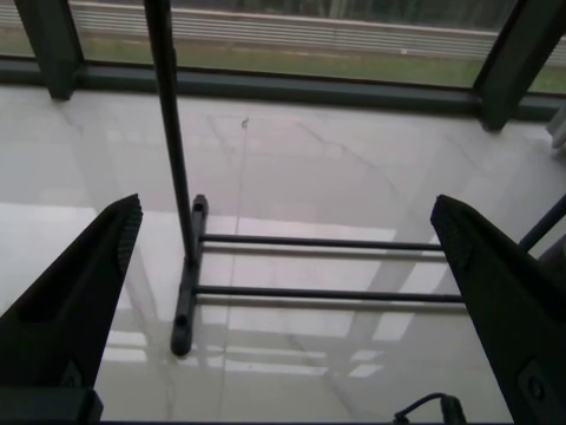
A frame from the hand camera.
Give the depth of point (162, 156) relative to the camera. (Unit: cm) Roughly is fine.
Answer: It's about 113 cm away.
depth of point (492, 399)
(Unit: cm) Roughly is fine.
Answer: 77 cm, roughly.
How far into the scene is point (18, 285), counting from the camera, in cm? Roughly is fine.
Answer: Estimated at 80 cm.
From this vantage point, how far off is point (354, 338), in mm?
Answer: Approximately 823 mm.
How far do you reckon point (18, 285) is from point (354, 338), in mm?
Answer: approx 745 mm
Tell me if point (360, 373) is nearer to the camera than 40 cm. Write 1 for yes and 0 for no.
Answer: 0
